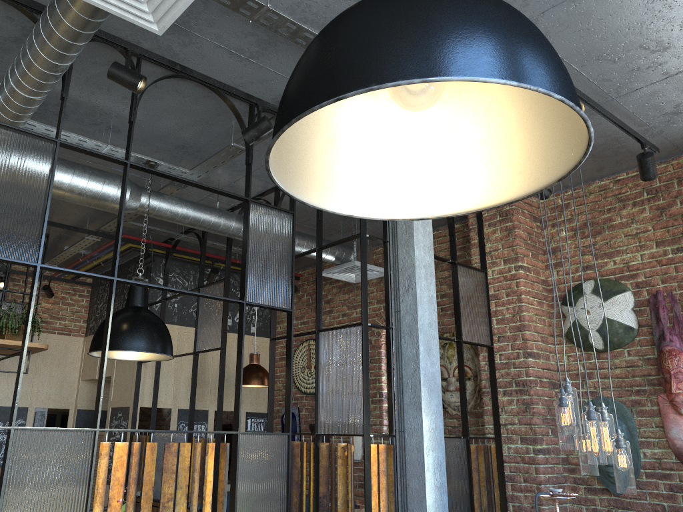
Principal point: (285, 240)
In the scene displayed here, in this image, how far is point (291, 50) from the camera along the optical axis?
10.0ft

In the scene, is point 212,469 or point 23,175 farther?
point 212,469

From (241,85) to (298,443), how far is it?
234cm

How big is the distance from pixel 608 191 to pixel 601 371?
1.34 meters

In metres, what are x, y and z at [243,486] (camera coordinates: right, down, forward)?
(-0.21, 1.21, 2.89)

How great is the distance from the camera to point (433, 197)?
124cm

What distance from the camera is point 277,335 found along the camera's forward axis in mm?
7246

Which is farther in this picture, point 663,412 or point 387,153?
point 663,412

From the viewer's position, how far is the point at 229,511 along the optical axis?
285 cm

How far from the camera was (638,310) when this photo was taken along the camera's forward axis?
4.07m

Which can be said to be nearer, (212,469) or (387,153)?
(387,153)

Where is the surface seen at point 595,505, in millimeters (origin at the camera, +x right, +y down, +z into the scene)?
(2126, 1811, 4028)

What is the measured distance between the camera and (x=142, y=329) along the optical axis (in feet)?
11.6

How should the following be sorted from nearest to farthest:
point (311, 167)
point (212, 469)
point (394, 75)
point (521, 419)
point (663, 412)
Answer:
point (394, 75) → point (311, 167) → point (212, 469) → point (663, 412) → point (521, 419)

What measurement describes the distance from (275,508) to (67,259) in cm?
433

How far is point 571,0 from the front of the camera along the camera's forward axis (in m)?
2.67

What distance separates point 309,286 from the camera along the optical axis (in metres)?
6.97

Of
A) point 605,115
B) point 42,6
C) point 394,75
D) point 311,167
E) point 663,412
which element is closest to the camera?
point 394,75

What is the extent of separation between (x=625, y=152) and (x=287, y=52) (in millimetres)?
2569

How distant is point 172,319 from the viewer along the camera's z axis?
21.2 ft

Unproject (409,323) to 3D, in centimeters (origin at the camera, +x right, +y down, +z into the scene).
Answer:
(78, 52, 370)

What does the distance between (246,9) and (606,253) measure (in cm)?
328

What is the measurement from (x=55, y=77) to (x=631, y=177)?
3939mm
